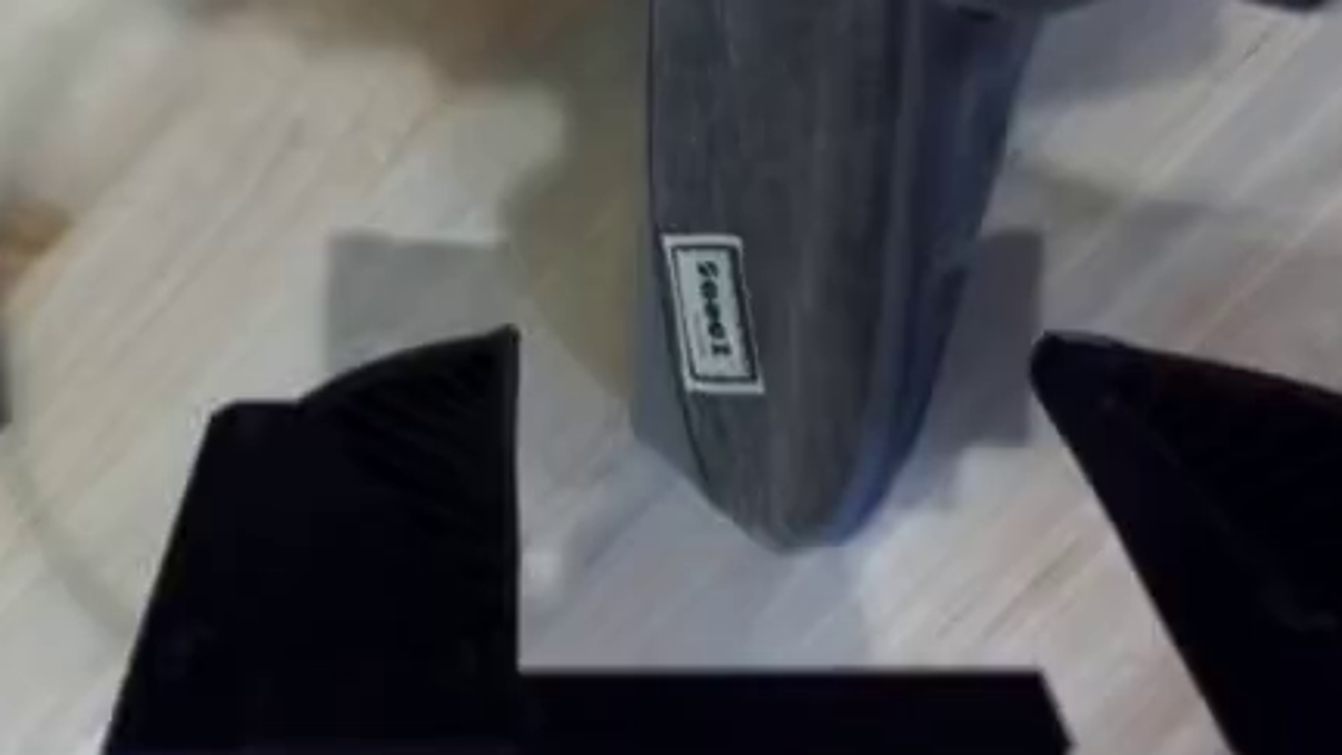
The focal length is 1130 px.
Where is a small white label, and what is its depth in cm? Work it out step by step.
Position in the image: (703, 256)
Edges: (700, 238), (724, 391)
Apparent size = sqrt((724 - 700)^2 + (391 - 238)^2) = 155 px
Actual size: about 3.5 cm
Distance = focal length * actual size / apparent size = 1130 * 3.5 / 155 = 25.5 cm
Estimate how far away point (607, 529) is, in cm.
29.9
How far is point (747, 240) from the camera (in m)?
0.232
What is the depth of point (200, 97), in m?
0.275
